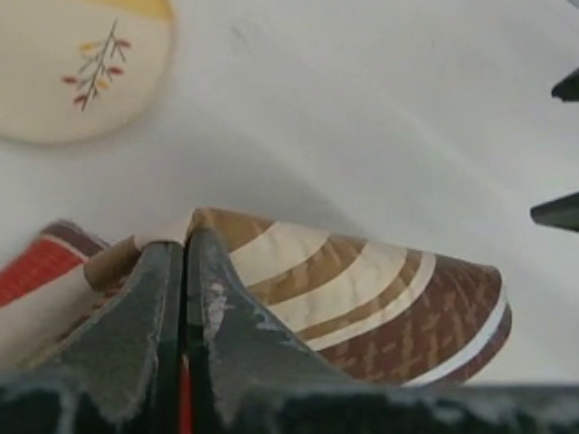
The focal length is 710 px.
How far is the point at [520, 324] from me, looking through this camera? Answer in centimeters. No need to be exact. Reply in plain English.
The distance between the lens and the point at [520, 324] is 61 cm.
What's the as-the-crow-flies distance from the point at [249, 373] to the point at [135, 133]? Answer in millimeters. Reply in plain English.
The point at [249, 373] and the point at [135, 133] are 520 mm apart.
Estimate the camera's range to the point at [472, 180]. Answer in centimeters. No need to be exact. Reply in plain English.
The point at [472, 180] has a depth from the camera of 64 cm.
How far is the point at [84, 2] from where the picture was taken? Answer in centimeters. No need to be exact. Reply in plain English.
Along the camera's viewing axis, the point at [84, 2] is 60 cm out.
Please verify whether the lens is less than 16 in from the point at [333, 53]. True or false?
False
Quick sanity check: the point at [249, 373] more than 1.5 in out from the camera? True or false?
True
